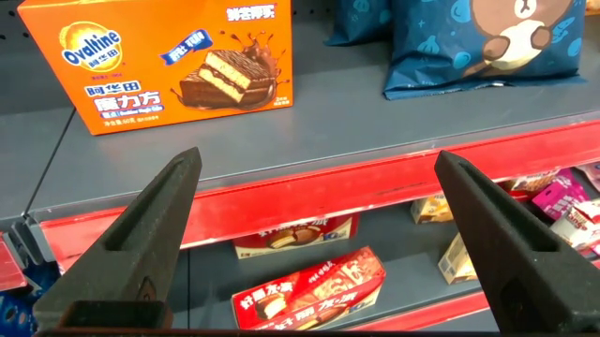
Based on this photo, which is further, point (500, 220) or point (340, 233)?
point (340, 233)

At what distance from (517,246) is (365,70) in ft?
0.993

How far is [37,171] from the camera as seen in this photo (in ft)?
0.762

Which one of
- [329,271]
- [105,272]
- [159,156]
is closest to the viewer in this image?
[105,272]

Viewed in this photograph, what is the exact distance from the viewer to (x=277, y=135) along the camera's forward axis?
0.262 meters

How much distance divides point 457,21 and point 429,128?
10.2cm

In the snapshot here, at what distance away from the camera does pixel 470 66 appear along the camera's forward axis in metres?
0.287

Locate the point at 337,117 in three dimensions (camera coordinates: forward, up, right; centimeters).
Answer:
(28.1, 4.8, 3.5)

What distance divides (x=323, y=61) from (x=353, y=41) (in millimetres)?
70

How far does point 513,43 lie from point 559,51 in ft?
0.177

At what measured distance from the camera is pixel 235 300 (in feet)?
1.571

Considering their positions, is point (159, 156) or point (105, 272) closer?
point (105, 272)

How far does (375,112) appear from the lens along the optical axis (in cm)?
28.5

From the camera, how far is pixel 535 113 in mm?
276

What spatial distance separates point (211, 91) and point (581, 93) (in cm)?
35.8

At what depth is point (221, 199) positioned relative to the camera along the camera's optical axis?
225 mm

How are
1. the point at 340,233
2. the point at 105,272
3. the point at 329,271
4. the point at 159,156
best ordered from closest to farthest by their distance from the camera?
the point at 105,272 < the point at 159,156 < the point at 329,271 < the point at 340,233

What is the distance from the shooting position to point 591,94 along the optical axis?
0.975 ft

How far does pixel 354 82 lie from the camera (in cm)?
32.7

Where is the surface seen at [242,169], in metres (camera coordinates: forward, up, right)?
(0.231, 0.000, -0.043)

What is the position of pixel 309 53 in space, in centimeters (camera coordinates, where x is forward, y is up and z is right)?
(37.9, 14.4, 1.3)

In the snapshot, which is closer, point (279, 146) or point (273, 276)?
point (279, 146)

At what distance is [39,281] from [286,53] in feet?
0.842
